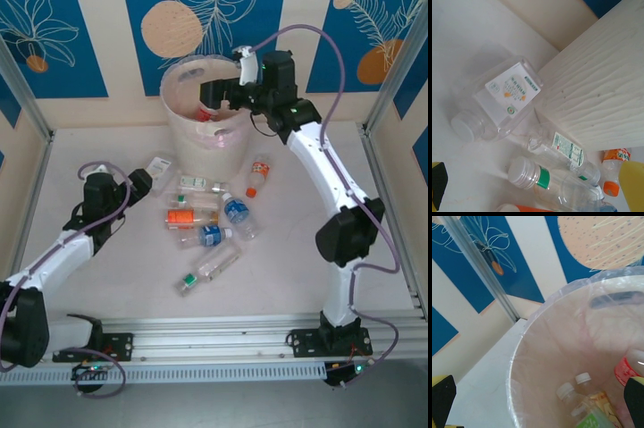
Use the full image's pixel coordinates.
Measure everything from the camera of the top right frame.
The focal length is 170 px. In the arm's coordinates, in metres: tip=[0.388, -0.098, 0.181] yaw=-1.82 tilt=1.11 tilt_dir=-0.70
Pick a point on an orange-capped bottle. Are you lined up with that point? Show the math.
Orange-capped bottle: pixel (613, 170)
Spot straight below the gripper: (442, 185)
Offset right in the image ≈ 0.343 m
Offset up in the image ≈ 0.040 m
Image right, in the arm's axes = (cos(yaw), sin(yaw)) = (cos(-1.82), sin(-1.82)) = (-0.247, -0.969)
Image up, in the arm's axes = (-sin(yaw), cos(yaw)) = (0.969, -0.247)
Move = offset right × image right + offset up × image up = 0.343 × (-0.247, -0.969) + 0.040 × (0.969, -0.247) = (-0.046, -0.342) m
Target = tip + move = (0.388, -0.098) + (-0.046, -0.342) = (0.342, -0.440) m
Length of the move = √((-0.046)² + (-0.342)²) = 0.345 m
Lined up (within 0.02 m)? 0.345 ≥ 0.02, so no
